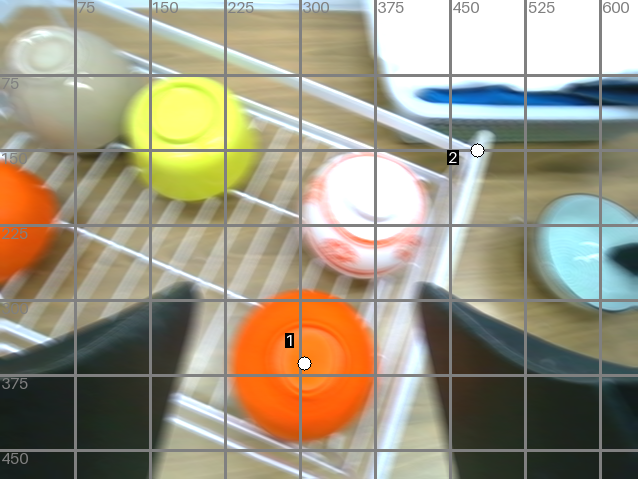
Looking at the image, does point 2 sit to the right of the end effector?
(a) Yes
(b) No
a

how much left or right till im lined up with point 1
5 mm left.

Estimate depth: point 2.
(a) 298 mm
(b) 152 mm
a

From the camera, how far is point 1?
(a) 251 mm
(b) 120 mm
a

